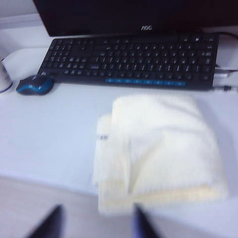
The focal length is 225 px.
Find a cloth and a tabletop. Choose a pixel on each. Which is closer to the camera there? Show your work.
Cloth: at (158, 149), depth ≈ 32.9 cm
Tabletop: at (35, 134), depth ≈ 47.5 cm
Compare the depths: 32.9 < 47.5
Answer: cloth
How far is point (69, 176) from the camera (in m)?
0.385
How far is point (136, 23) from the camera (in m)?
0.502
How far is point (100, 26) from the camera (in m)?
0.534
